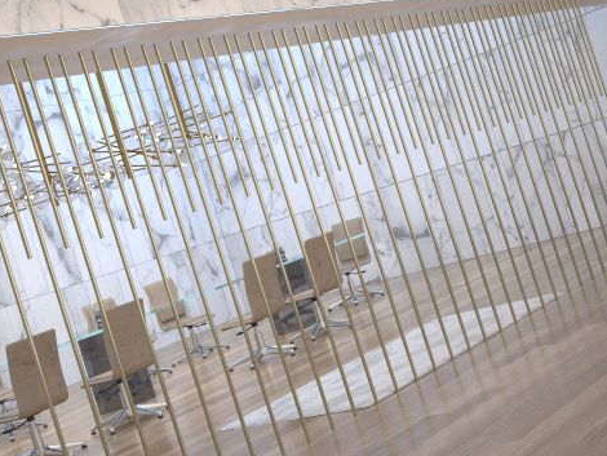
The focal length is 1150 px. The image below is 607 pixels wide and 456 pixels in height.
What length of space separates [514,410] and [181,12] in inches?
109

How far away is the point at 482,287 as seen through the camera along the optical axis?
38.5 ft

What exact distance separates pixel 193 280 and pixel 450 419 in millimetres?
11293

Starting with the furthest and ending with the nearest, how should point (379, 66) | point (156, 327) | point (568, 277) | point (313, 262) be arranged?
point (156, 327) → point (313, 262) → point (568, 277) → point (379, 66)

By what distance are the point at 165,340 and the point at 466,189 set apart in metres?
4.83

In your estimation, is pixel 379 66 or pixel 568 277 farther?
pixel 568 277

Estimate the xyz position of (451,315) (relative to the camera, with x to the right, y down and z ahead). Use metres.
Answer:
(1.29, 0.77, 10.20)

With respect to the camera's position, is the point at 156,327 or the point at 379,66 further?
the point at 156,327

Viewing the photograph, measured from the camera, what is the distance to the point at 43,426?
11.3 m

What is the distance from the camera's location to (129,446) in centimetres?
852

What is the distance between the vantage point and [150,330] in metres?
16.3

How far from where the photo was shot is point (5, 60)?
19.1ft

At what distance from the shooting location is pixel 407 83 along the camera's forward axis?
50.6 feet

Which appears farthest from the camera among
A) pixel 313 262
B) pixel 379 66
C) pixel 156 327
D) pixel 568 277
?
pixel 156 327

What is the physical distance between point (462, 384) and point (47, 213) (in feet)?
31.2

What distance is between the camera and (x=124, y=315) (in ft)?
31.3

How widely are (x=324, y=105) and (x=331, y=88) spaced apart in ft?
0.89

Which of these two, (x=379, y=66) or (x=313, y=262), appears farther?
(x=313, y=262)

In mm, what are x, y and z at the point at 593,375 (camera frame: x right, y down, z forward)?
(1528, 777, 6209)

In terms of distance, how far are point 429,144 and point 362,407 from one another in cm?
860

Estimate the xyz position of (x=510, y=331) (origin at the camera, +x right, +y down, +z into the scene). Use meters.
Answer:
(1.50, 0.75, 8.47)

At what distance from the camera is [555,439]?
5.15m

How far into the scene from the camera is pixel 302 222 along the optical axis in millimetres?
16953
